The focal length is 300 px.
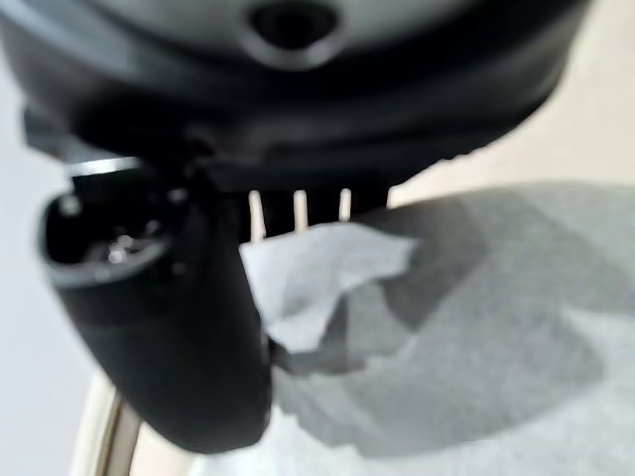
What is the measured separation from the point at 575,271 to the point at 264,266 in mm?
109

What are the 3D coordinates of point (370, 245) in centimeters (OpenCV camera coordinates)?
(2.1, -0.1, 11.5)

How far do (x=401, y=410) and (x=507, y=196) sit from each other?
8.5 cm

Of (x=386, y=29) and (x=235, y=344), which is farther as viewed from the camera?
(x=235, y=344)

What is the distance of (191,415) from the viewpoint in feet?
0.234

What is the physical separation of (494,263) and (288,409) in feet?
0.281

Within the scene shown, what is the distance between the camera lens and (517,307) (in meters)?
0.098

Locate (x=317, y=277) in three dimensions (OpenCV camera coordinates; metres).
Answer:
(0.000, 0.011, 0.114)

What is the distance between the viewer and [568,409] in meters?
0.086

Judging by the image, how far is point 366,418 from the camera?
0.098 m

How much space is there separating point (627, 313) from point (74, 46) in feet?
0.492

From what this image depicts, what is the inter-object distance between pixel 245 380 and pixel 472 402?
0.070 metres

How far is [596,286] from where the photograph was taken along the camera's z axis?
97 mm

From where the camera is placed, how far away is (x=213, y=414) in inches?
2.90

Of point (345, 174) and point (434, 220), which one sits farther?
point (434, 220)

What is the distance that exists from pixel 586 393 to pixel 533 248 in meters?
0.046

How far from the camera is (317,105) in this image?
5.0 cm

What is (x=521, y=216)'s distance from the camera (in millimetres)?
108

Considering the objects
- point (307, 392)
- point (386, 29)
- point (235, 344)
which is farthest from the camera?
point (307, 392)

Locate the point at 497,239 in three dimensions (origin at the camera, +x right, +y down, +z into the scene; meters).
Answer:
(0.064, -0.003, 0.106)

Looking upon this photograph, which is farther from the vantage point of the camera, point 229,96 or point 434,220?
point 434,220

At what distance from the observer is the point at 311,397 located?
0.099m

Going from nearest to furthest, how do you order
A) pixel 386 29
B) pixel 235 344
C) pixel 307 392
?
1. pixel 386 29
2. pixel 235 344
3. pixel 307 392
